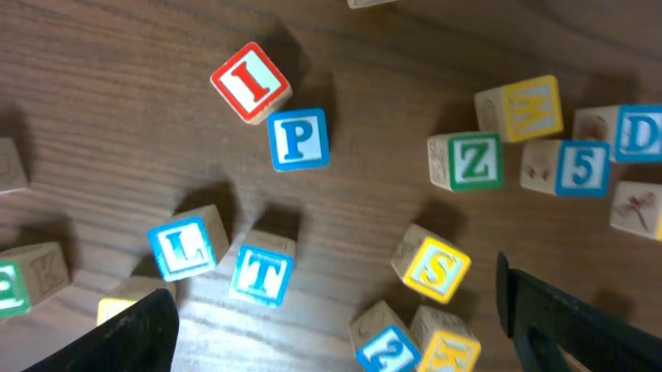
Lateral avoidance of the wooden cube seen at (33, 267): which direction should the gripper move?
right

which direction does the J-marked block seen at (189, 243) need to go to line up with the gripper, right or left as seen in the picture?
right

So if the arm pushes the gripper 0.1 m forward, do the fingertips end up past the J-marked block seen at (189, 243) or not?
yes

